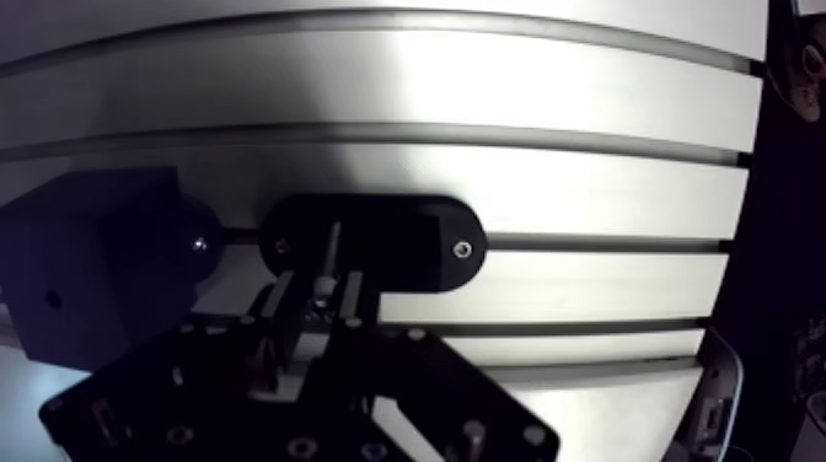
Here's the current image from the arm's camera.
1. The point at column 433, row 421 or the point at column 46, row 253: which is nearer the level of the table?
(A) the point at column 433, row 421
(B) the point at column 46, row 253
B
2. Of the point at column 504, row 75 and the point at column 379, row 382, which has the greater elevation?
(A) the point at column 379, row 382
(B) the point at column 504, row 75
A
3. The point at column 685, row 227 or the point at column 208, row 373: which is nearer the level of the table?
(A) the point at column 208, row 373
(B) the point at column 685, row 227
B
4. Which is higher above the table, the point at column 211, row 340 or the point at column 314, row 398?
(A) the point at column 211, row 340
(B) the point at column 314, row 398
B
